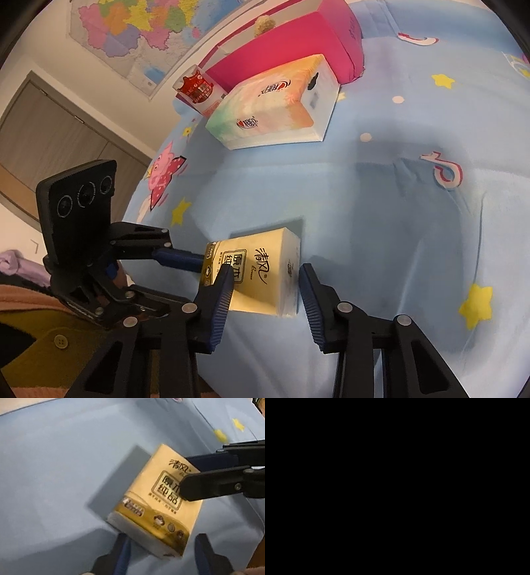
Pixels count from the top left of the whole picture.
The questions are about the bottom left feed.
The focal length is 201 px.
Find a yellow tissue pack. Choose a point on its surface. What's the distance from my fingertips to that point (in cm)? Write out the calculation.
Where the fingertips would meet: pixel (161, 541), depth ≈ 13.1 cm
Yellow tissue pack: pixel (159, 509), depth ≈ 12.7 cm
Ahead = object depth - fingertip depth = 12.7 - 13.1 = -0.4 cm
Right of the fingertips ≈ -0.1 cm
Down from the fingertips ≈ -2.3 cm
Straight-line distance = √(ahead² + right² + down²) = √((-0.4)² + (-0.1)² + (-2.3)²) = 2.3 cm
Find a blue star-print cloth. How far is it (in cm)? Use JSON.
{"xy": [23, 479], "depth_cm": 10.9}
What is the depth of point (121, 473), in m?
0.151
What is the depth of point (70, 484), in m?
0.126
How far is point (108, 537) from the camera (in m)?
0.126
